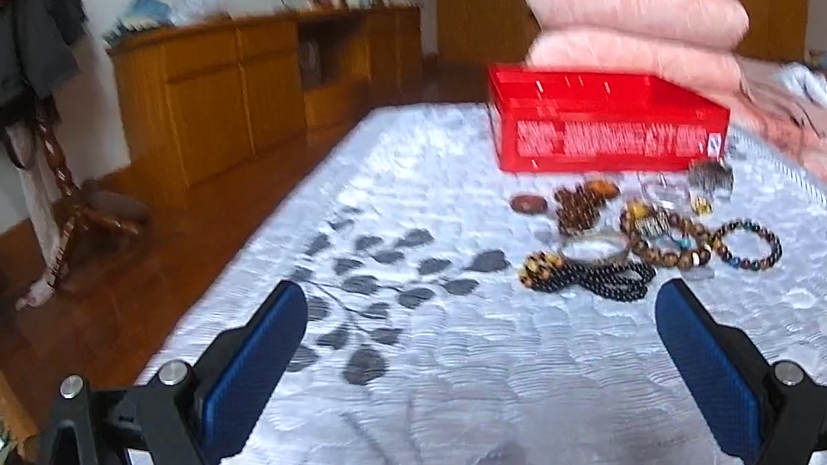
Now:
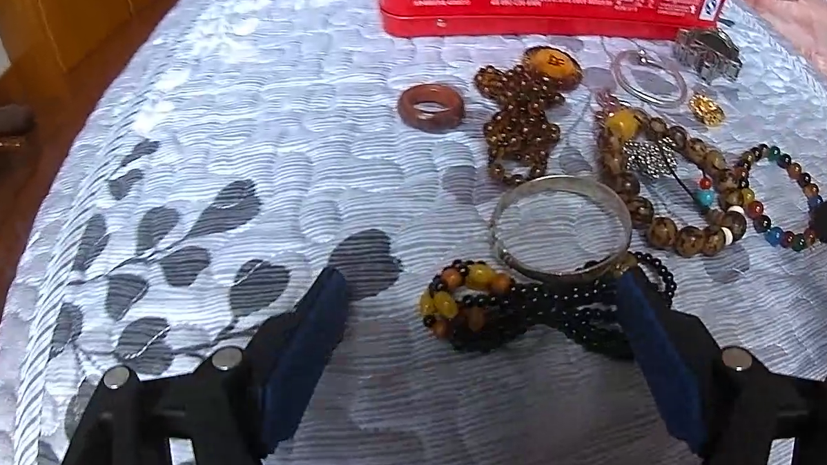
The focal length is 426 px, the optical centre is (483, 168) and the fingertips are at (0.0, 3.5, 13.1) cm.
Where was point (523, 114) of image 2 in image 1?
[579, 207]
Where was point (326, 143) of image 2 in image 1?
[469, 217]
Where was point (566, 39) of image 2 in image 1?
[613, 174]
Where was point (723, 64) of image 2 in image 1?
[721, 180]
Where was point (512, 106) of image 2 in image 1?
[573, 203]
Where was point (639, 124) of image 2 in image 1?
[648, 211]
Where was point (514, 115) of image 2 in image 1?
[574, 209]
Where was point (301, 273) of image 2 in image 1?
[457, 263]
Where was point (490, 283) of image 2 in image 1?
[553, 262]
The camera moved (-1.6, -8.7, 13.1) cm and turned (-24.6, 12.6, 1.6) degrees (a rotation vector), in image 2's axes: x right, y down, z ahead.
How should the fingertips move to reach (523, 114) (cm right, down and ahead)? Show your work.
Match in image 1: (579, 207)
Lens distortion: small
Corrected for the turn = (579, 207) rotated by (24.6, -12.6, -1.6) degrees = (483, 17)
Shift in y = 17 - 114 = -97 px
Pixels from centre = 17 - 168 = -151 px
Depth = (focal length * move down - pixels from centre * move ahead) / shift = (426 * (-8.7) - (-151) * 13.1) / (-97) = (-3706.2 - (-1978.1)) / (-97) = -1728.1 / (-97) = 17.8 cm
Right of the camera = (x - centre x) * depth / focal length = (523 - 483) * 17.8 / 426 = 1.7 cm
Down from the camera = (y - centre y) * depth / focal length = (114 - 168) * 17.8 / 426 = -2.3 cm
From the fingertips = (right, down, depth) - fingertips = (1.7, -2.3, 17.8) - (0.0, 3.5, 13.1) = (1.7, -5.8, 4.7) cm
Is that point where the fingertips would close? no
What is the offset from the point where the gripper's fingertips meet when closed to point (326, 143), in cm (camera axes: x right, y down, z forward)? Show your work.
Match in image 1: (469, 217)
Lens distortion: small
Corrected for the turn = (469, 217) rotated by (24.6, -12.6, -1.6) degrees = (367, 29)
Shift in y = 29 - 143 = -114 px
Pixels from centre = 29 - 168 = -139 px
Depth = (focal length * move down - pixels from centre * move ahead) / shift = (426 * (-8.7) - (-139) * 13.1) / (-114) = (-3706.2 - (-1820.9)) / (-114) = -1885.3 / (-114) = 16.5 cm
Right of the camera ≈ -6.4 cm
Down from the camera ≈ -1.0 cm
From the fingertips = (right, down, depth) - fingertips = (-6.4, -1.0, 16.5) - (0.0, 3.5, 13.1) = (-6.4, -4.5, 3.4) cm
Is that point where the fingertips would close? no
